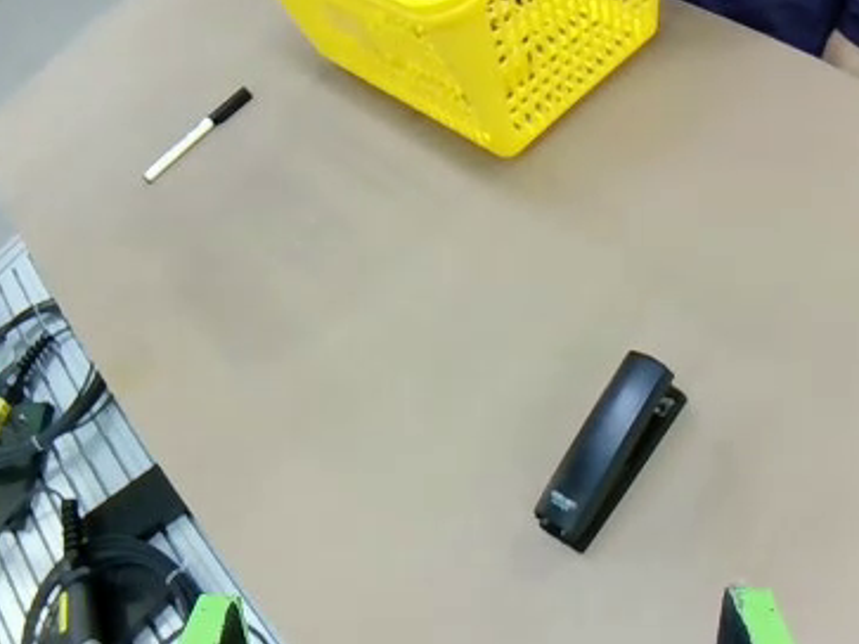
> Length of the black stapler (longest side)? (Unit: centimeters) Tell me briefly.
The object referred to as the black stapler is roughly 11.4 centimetres long.
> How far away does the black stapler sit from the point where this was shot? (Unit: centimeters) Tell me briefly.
Seen from the camera, the black stapler lies at a depth of 48.2 centimetres.
